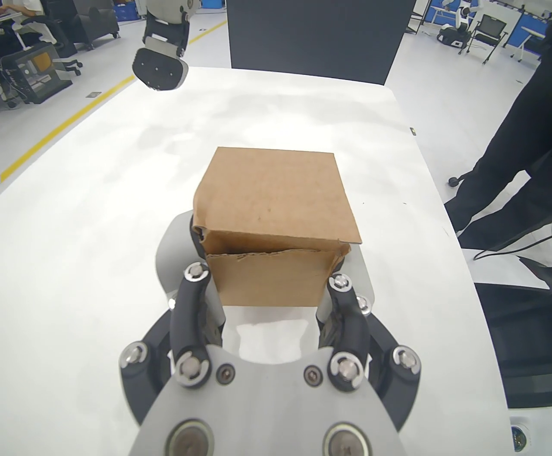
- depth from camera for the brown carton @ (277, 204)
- about 10.6 centimetres
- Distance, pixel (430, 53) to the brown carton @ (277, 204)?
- about 549.9 centimetres
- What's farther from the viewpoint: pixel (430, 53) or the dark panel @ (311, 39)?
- pixel (430, 53)
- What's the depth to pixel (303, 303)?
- about 13.7 centimetres
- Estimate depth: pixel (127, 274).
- about 19.1 centimetres
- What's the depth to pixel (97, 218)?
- about 23.0 centimetres
